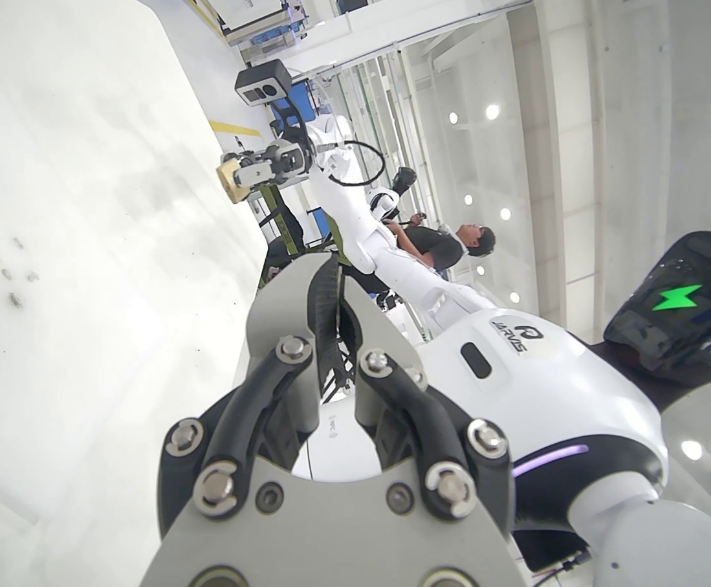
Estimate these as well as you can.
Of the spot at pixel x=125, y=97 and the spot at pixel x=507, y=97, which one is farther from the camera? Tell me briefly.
Looks like the spot at pixel x=507, y=97.
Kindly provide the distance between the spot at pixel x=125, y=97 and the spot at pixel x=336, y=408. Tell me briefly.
About 55.3 cm apart.
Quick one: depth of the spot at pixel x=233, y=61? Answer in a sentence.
The spot at pixel x=233, y=61 sits about 409.9 cm away.
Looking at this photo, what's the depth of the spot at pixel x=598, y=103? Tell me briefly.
Depth: 298.2 cm.
